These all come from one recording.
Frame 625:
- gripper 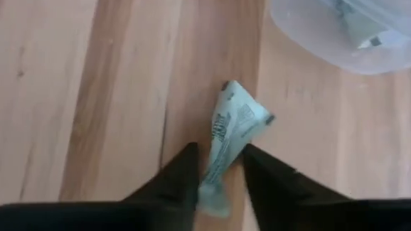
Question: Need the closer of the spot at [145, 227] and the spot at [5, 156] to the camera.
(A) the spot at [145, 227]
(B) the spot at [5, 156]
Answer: (A)

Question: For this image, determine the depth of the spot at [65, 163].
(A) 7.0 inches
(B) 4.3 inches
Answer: (B)

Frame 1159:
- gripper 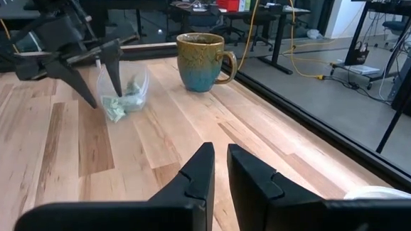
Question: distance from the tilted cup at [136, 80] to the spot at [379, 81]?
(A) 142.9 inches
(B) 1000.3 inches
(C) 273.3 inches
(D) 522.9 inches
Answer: (A)

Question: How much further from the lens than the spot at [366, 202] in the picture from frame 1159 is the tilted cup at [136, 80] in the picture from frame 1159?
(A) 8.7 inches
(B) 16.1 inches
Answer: (B)

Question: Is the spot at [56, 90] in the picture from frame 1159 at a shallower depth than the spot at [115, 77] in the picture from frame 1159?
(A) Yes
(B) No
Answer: (B)

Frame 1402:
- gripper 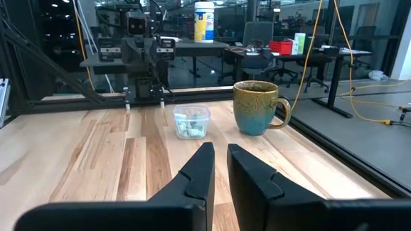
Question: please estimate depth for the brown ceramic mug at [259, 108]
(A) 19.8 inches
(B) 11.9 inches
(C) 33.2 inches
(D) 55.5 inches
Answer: (A)

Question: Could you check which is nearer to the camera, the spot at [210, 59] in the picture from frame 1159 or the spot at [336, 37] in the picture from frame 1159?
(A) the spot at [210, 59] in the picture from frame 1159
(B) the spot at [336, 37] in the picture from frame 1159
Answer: (A)

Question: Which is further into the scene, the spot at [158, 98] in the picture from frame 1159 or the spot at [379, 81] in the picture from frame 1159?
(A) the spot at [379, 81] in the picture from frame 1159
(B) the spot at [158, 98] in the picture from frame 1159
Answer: (A)

